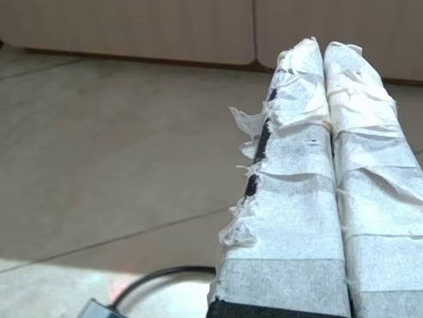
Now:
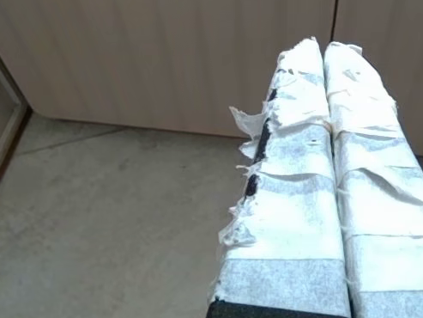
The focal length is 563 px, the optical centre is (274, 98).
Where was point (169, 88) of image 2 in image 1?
[118, 11]
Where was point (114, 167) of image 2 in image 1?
[74, 91]
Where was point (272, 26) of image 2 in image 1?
out of view
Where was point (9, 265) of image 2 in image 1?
out of view
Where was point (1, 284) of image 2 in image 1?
out of view
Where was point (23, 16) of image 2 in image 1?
out of view
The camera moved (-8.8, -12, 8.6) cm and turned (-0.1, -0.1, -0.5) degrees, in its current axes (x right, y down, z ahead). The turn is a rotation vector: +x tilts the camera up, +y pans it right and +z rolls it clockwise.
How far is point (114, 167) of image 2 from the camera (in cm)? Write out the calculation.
Match in image 1: (74, 91)
Lens distortion: small
Corrected for the turn = (74, 91) rotated by (0.1, 0.1, 0.5) degrees = (75, 88)
Shift in y = 88 - 167 = -79 px
Pixels from centre = 88 - 98 = -10 px
Depth = (focal length * move down - pixels from centre * move ahead) / shift = (563 * (-12) - (-10) * 8.6) / (-79) = (-6756 - (-86)) / (-79) = -6670 / (-79) = 84.4 cm
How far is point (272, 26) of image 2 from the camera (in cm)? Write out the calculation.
Match in image 1: out of view, so can't triangulate
Depth ~ 61.5 cm
